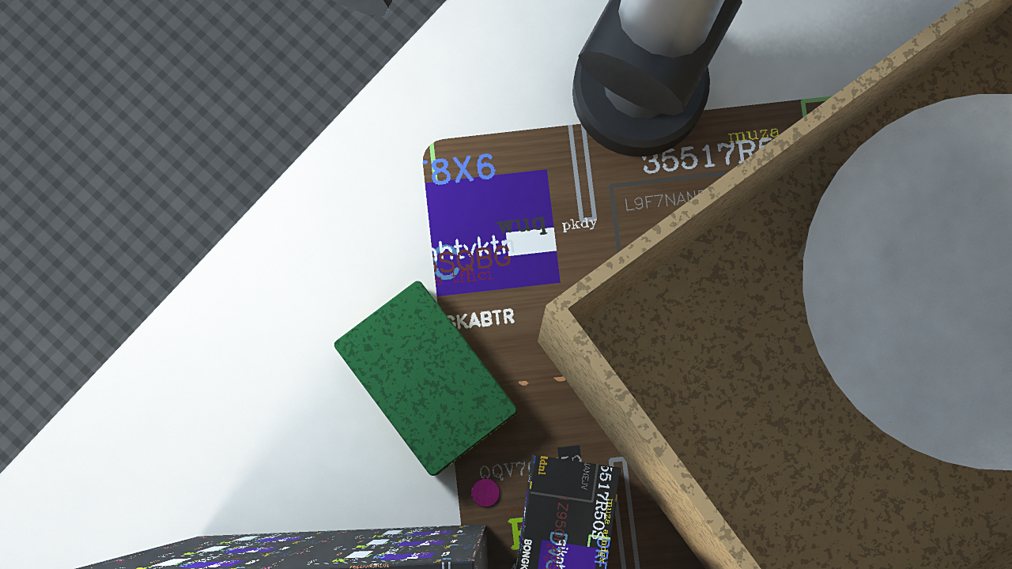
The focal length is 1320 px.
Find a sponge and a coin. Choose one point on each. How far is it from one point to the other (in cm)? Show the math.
Sponge: at (425, 378), depth ~ 86.9 cm
Coin: at (485, 492), depth ~ 88.7 cm
Gap across the image ~ 8.8 cm
Depth gap = 88.7 - 86.9 = 1.8 cm
Straight-line distance = sqrt(gap across the image**2 + depth gap**2) = sqrt(8.8**2 + 1.8**2) = 9.0 cm
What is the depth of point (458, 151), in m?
0.919
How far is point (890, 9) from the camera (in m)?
0.932
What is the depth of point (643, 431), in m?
0.675
